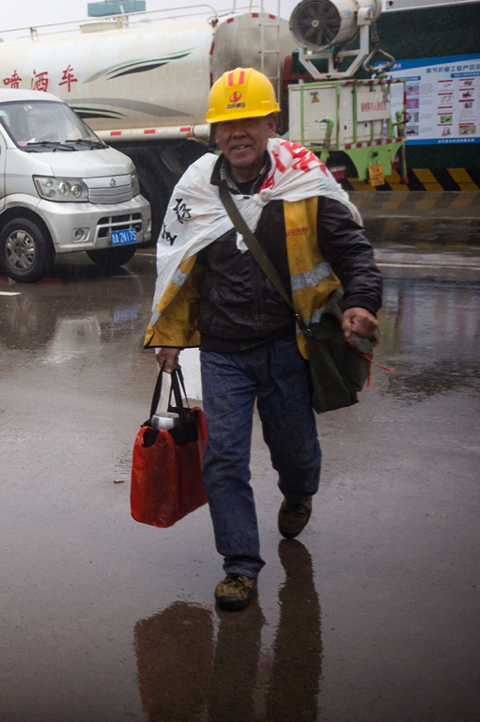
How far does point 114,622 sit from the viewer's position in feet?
10.3

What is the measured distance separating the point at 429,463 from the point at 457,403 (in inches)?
41.2

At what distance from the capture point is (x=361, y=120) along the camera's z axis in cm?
1228

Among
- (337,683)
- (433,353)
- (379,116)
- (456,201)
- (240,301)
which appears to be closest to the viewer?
(337,683)

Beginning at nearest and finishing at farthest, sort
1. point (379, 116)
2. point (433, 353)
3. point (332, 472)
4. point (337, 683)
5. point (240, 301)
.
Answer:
point (337, 683) < point (240, 301) < point (332, 472) < point (433, 353) < point (379, 116)

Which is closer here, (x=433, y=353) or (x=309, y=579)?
(x=309, y=579)

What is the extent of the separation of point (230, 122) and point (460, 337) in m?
4.24

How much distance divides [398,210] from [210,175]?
40.2 feet

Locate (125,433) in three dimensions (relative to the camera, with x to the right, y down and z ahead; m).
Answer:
(-0.65, 0.41, 5.07)

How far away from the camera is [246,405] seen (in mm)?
3324

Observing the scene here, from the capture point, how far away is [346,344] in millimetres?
3234

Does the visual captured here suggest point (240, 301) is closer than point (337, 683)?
No

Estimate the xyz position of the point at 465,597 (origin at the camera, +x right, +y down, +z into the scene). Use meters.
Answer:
(0.82, 0.85, 3.23)

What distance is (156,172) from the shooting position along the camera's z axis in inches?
496

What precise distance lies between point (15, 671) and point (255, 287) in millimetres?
1523

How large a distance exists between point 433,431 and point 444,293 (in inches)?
148

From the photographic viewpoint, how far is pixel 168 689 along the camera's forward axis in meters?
2.74

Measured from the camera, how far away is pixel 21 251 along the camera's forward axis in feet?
33.2

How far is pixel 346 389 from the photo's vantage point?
3264 millimetres

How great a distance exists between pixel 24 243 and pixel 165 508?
727cm

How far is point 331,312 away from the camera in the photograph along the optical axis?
322 centimetres

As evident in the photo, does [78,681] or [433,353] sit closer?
[78,681]

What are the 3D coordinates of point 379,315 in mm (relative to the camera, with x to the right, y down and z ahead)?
(1205, -395, 7746)
